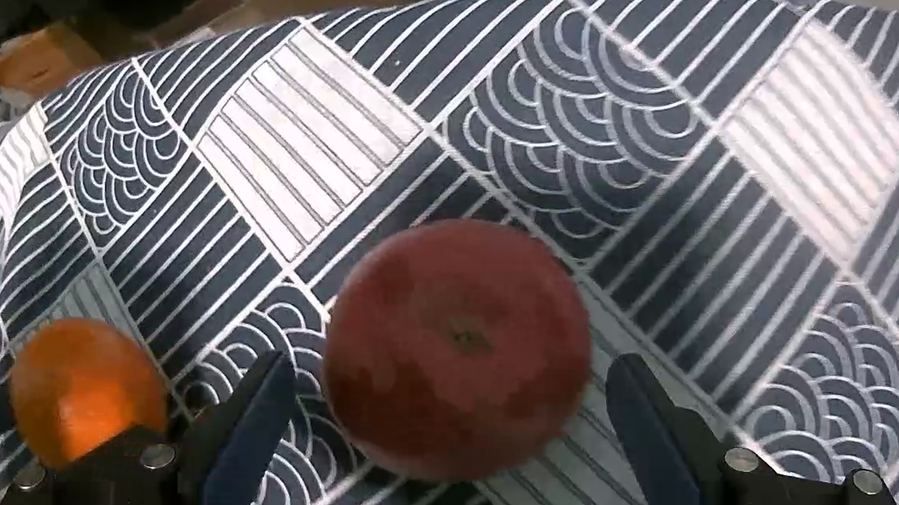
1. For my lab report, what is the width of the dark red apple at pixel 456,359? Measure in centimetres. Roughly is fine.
About 6 centimetres across.
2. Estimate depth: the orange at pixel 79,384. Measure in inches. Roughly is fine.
5 inches or so.
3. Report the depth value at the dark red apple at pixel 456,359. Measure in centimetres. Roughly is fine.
About 10 centimetres.
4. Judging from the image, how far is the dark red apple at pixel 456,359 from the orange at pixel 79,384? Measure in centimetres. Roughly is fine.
roughly 12 centimetres
